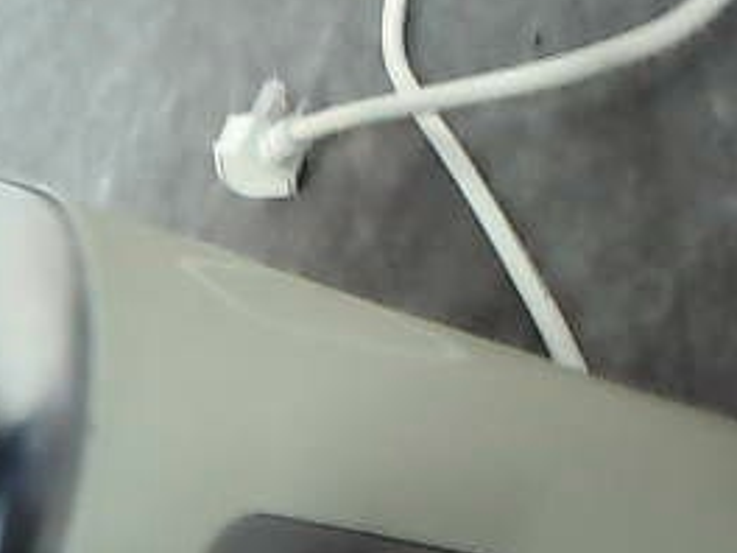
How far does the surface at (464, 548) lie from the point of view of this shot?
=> 17.3 centimeters
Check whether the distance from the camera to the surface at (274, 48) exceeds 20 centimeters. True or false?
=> true
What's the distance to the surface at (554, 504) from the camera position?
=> 18.8 centimeters
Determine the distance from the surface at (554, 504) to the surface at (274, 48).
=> 35.4 centimeters
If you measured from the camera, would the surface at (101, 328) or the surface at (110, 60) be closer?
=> the surface at (101, 328)
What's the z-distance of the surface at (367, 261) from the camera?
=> 41.9 centimeters
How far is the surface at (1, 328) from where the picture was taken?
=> 15.6 centimeters
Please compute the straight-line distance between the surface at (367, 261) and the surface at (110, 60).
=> 29.0 centimeters
